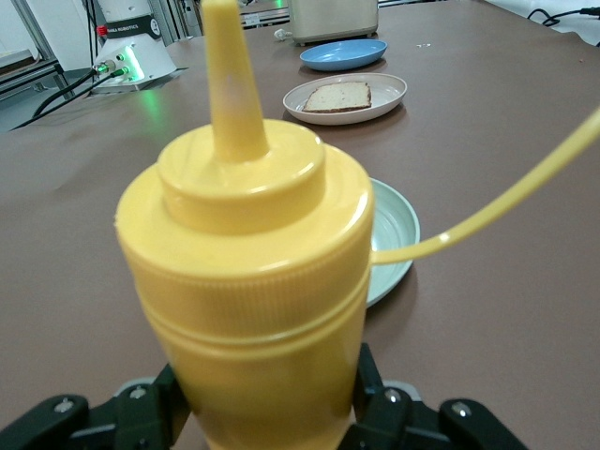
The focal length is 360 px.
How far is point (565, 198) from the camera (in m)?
0.33
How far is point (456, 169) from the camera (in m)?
0.40
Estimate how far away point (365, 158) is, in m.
0.45
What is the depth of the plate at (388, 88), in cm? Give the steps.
Real span ~ 19.2 cm
Edges: (286, 108), (406, 90)
Span in the image = sqrt((406 - 286)**2 + (108 - 90)**2) = 121 px
Depth = focal length * real span / span in the image = 360 * 19.2 / 121 = 57.1 cm
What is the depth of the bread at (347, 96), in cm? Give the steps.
Real span ~ 10.2 cm
Edges: (307, 100), (370, 94)
Span in the image = sqrt((370 - 307)**2 + (100 - 94)**2) = 63 px
Depth = focal length * real span / span in the image = 360 * 10.2 / 63 = 58.3 cm
